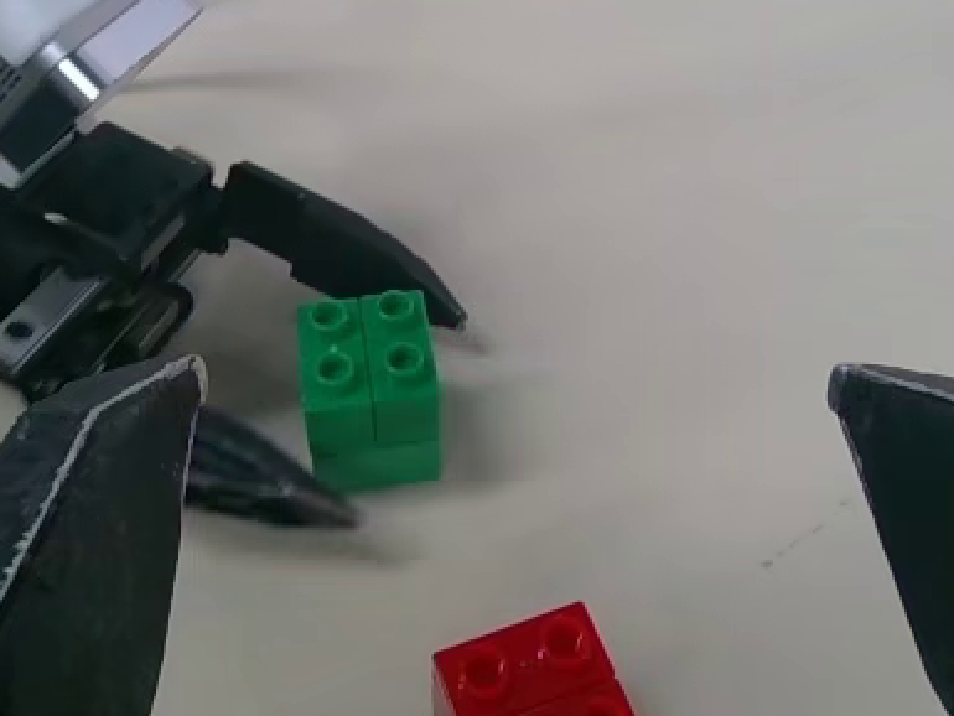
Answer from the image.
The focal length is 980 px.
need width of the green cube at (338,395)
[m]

0.015 metres

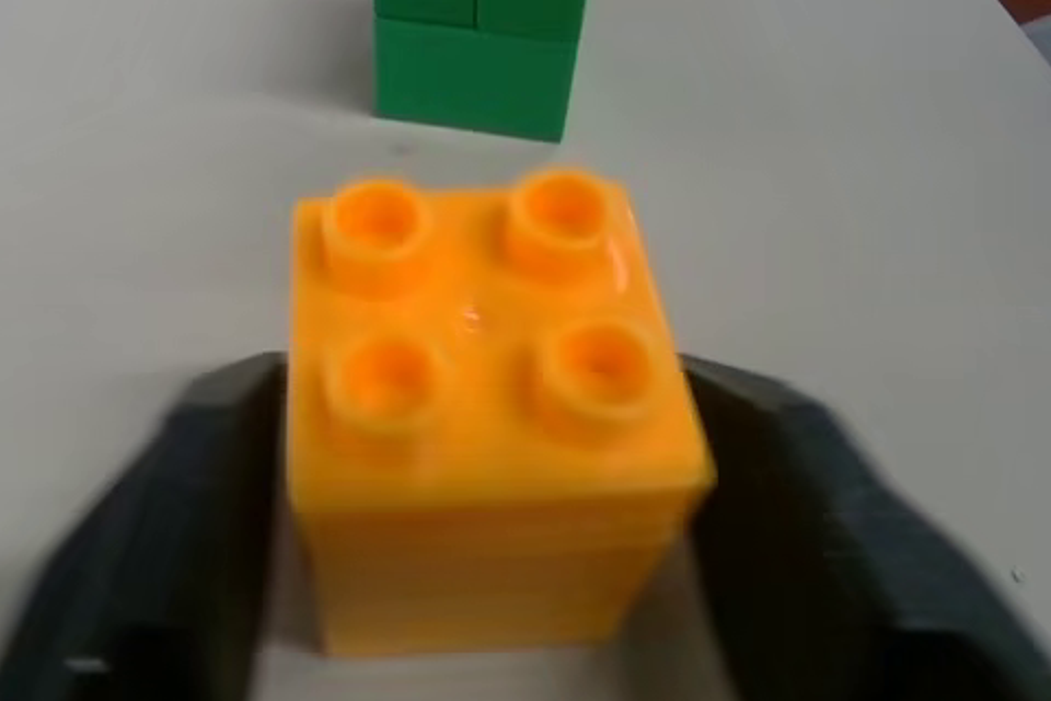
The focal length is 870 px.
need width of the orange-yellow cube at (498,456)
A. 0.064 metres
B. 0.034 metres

B.

